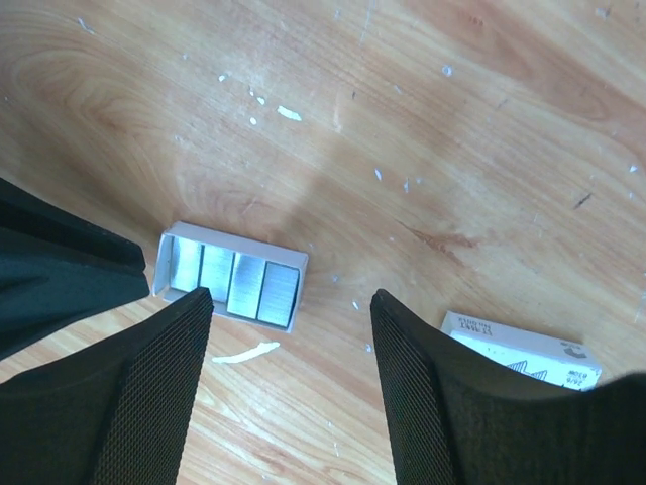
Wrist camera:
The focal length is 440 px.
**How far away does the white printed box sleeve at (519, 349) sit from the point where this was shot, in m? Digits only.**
0.16

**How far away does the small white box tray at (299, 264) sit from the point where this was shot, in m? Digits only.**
0.17

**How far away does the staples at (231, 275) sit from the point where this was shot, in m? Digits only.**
0.17

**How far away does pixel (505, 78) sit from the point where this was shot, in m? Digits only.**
0.14

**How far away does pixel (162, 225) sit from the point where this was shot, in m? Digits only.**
0.18

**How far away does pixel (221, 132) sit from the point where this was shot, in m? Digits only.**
0.16

